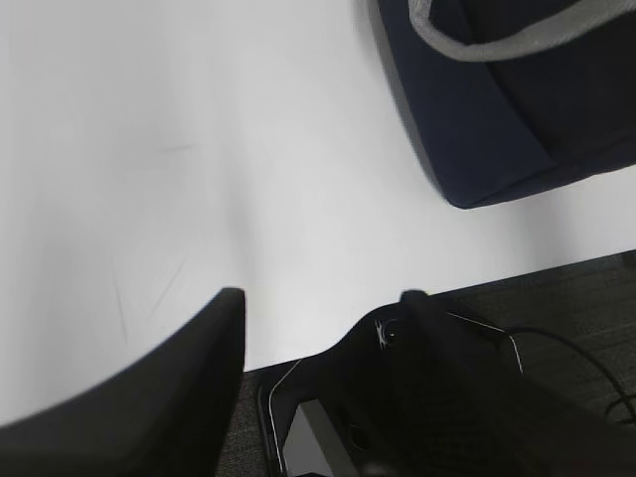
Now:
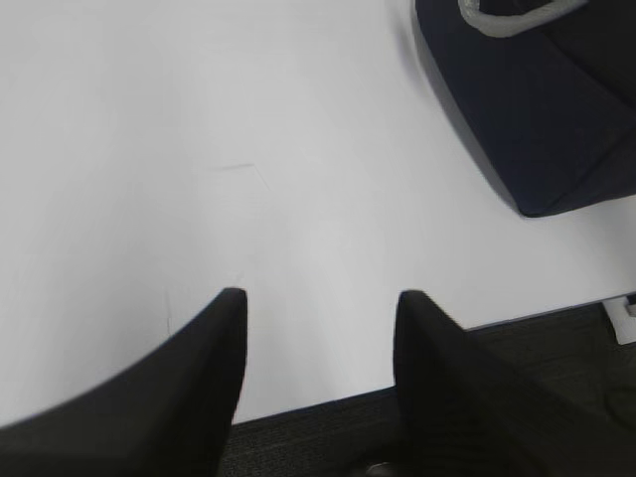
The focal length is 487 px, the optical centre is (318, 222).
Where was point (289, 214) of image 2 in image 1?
[236, 196]
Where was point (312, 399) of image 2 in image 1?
[253, 365]
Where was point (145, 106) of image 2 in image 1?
[86, 73]
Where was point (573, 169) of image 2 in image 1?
[491, 185]
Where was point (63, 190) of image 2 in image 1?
[11, 168]
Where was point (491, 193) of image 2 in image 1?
[424, 178]
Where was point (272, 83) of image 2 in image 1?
[219, 49]
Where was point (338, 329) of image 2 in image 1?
[277, 306]
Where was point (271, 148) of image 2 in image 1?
[218, 125]
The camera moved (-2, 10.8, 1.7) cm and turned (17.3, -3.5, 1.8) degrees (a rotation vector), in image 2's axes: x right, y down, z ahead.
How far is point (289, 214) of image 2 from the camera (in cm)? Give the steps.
Same point in image 1: (236, 196)
Lens distortion: small
Without the rotation = (236, 196) rotated by (-17.3, 3.5, -1.8) degrees = (266, 347)
Disparity in y = 347 − 214 = 133 px
Pixels from centre = 347 − 222 = 125 px
Depth = (focal length × move down − pixels from centre × move ahead) / disparity = (487 × 10.8 − 125 × 1.7) / 133 = (5259.6 − 212.5) / 133 = 5047.1 / 133 = 37.9 cm
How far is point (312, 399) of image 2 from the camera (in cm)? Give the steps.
Same point in image 1: (253, 365)
Lens distortion: small
Without the rotation = (253, 365) rotated by (-17.3, 3.5, -1.8) degrees = (283, 547)
Disparity in y = 547 − 399 = 148 px
Pixels from centre = 547 − 222 = 325 px
Depth = (focal length × move down − pixels from centre × move ahead) / disparity = (487 × 10.8 − 325 × 1.7) / 148 = (5259.6 − 552.5) / 148 = 4707.1 / 148 = 31.8 cm
